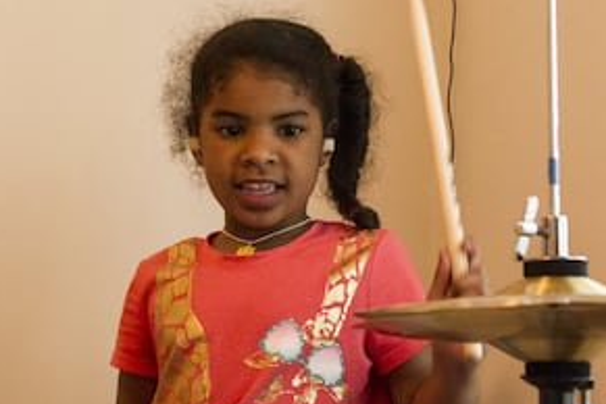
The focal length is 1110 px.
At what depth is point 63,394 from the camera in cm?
134

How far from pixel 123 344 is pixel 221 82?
0.98ft

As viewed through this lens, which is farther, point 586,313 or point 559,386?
point 559,386

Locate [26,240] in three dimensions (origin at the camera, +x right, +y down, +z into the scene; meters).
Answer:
(-0.34, 0.05, 1.35)

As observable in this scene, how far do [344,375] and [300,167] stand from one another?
0.21 m

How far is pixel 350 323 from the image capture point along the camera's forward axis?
3.50 ft

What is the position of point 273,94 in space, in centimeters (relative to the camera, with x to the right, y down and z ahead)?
(-3, -11, 111)

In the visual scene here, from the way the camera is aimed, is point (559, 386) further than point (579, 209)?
No

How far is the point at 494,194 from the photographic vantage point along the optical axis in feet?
4.81

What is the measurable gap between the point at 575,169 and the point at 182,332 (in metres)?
0.50

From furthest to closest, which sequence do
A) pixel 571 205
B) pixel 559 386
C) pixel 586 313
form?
pixel 571 205 → pixel 559 386 → pixel 586 313

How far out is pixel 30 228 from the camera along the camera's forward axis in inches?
53.2

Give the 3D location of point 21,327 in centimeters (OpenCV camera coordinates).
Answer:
(-34, 15, 133)

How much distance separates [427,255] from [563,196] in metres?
0.31

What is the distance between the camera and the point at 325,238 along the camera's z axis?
1.14 meters

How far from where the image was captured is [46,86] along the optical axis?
137 cm

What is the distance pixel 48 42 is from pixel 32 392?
43 centimetres

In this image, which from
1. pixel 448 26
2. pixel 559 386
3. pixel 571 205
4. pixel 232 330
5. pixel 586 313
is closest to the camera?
pixel 586 313

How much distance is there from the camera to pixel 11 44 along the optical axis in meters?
1.36

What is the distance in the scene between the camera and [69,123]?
4.54 feet

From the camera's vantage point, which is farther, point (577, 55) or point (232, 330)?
point (577, 55)

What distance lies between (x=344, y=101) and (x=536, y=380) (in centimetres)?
44

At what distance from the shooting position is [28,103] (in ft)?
4.46
